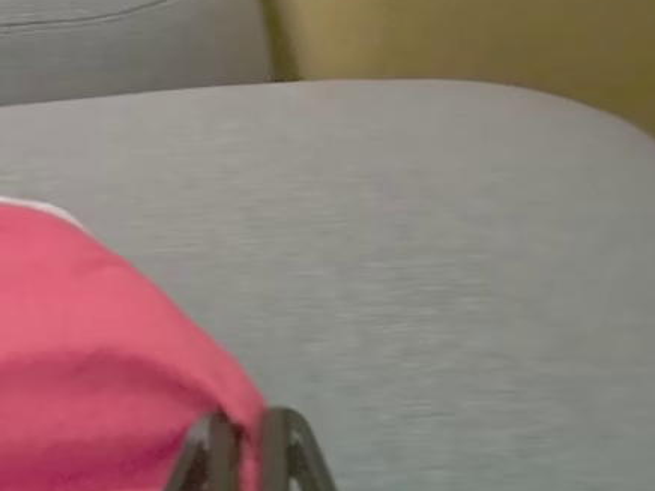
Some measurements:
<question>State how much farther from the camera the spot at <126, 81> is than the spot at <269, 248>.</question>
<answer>~18.4 centimeters</answer>
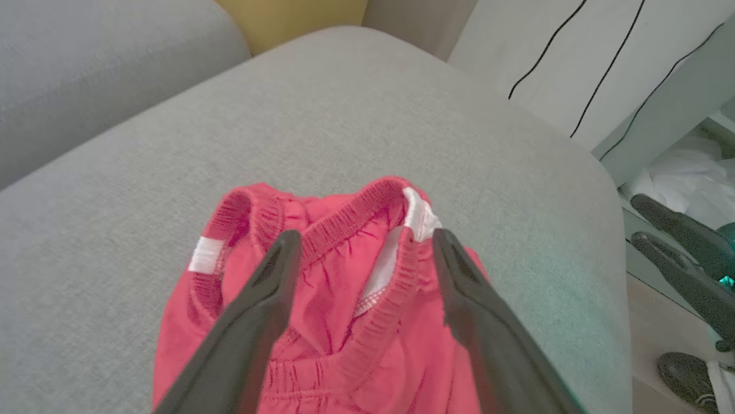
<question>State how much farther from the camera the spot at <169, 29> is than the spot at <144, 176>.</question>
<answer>~21.1 centimeters</answer>
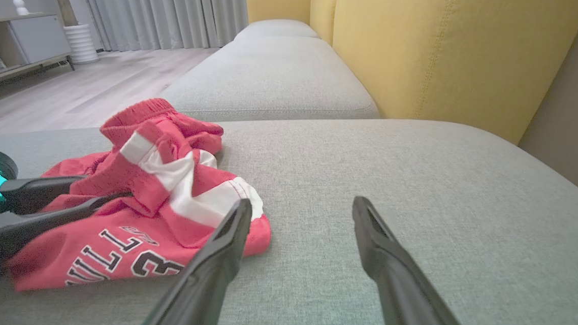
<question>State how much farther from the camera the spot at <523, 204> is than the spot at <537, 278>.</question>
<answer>~6.5 centimeters</answer>
